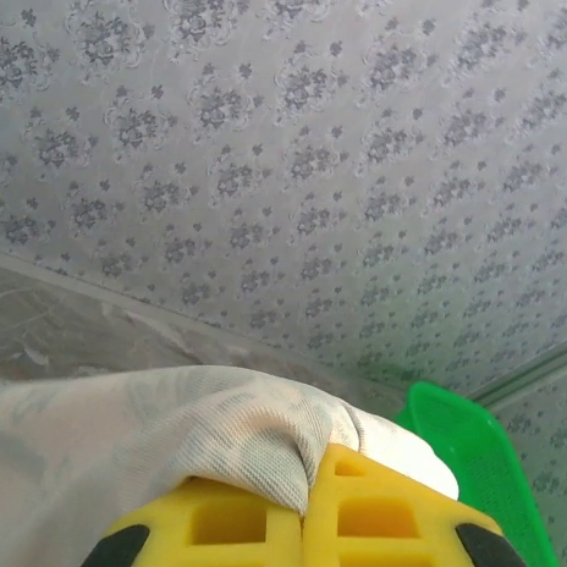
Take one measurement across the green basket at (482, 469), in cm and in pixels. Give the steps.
Actual size ~ 32.8 cm
Edges: (416, 382), (554, 552)
Size in pixels = sqrt((554 - 416)**2 + (552 - 382)**2) = 219 px
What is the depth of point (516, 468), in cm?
81.8
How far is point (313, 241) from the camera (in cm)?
62.4
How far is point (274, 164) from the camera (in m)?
0.528
